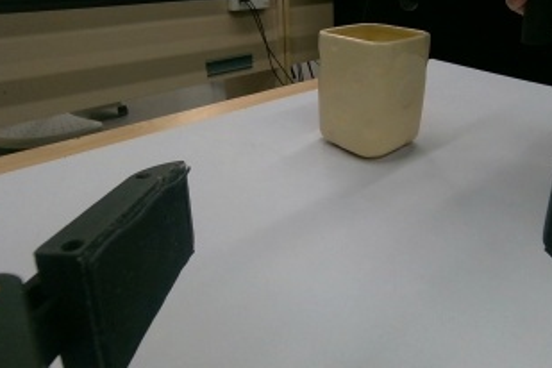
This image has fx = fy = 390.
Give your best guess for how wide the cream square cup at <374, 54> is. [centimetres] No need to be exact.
10 centimeters
